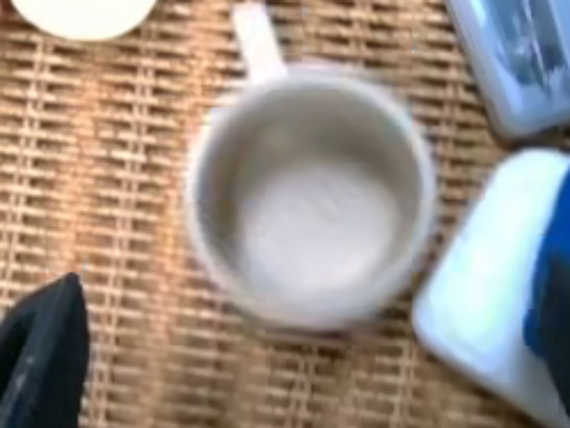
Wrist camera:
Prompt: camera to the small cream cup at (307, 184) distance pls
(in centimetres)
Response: 20.0cm

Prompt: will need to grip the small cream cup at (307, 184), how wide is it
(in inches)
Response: 2.5in

